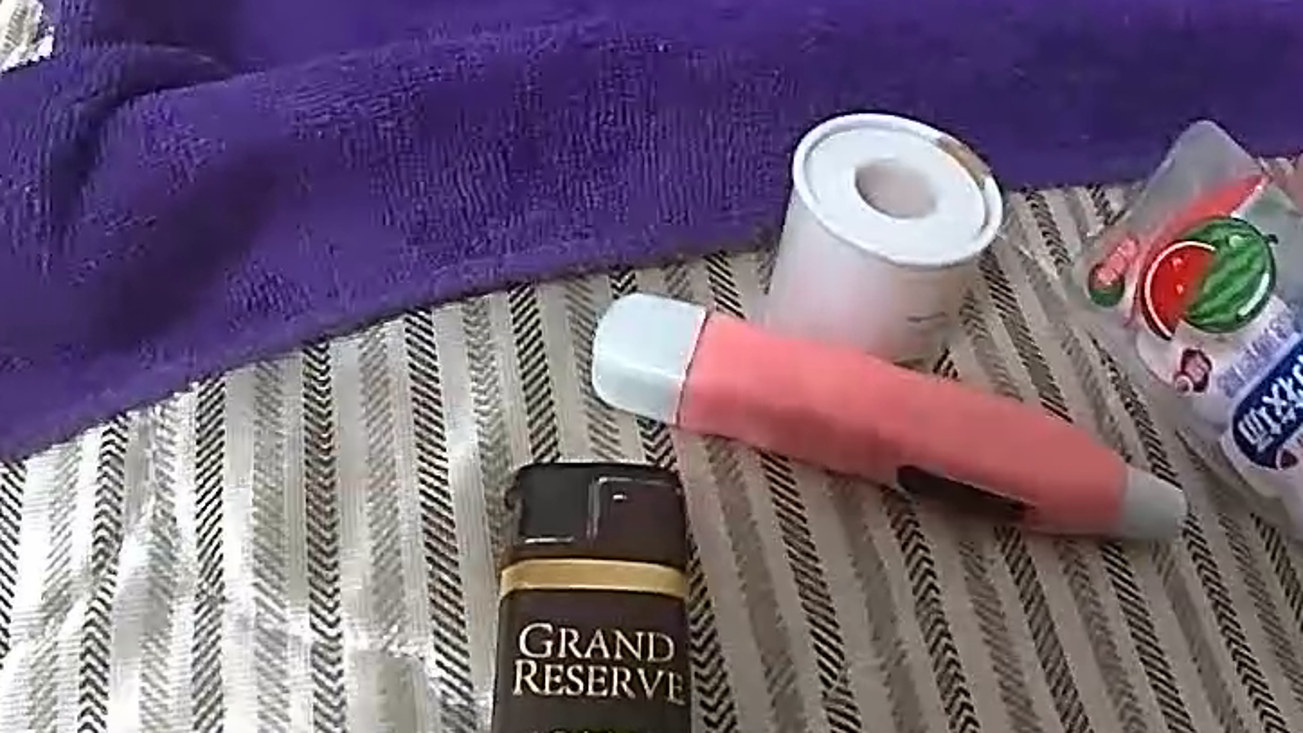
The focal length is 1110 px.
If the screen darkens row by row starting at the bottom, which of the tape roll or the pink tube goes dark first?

The pink tube

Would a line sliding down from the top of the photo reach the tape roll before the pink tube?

Yes

